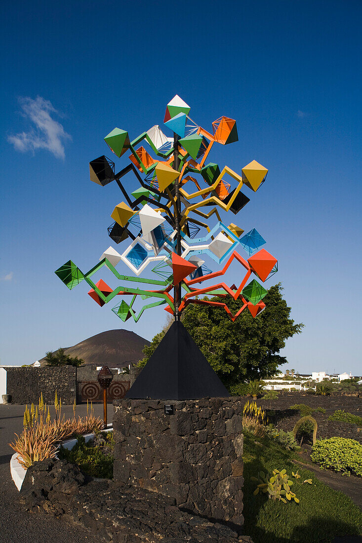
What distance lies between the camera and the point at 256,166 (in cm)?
671

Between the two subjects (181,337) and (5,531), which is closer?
(5,531)

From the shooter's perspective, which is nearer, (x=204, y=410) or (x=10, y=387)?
(x=204, y=410)

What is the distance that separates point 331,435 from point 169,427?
14308mm

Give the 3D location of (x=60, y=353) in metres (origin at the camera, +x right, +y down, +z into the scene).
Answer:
(-7.97, 5.44, 24.14)

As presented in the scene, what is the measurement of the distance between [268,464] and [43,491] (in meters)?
7.08

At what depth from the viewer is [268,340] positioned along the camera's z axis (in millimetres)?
17688

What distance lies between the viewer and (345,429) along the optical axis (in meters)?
16.6

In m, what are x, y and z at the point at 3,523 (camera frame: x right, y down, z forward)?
(-2.35, 3.33, 4.82)

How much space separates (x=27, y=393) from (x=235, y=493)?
738 inches

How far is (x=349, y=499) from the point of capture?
9523 millimetres

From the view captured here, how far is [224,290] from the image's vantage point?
712cm

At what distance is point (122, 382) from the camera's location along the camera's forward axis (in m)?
19.1

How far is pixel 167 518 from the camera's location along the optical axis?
428 cm

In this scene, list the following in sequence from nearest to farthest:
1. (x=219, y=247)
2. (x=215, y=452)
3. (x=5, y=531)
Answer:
(x=5, y=531), (x=215, y=452), (x=219, y=247)

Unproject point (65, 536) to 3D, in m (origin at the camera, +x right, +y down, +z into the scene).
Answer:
(-1.40, 3.22, 4.44)

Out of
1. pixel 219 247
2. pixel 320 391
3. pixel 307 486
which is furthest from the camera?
pixel 320 391

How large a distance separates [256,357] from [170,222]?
12434 mm

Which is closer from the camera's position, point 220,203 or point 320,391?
point 220,203

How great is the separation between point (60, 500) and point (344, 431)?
49.5ft

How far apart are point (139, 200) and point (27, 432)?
4.94m

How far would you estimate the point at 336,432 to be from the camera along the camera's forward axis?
16.6 meters

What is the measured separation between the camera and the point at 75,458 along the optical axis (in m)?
7.05
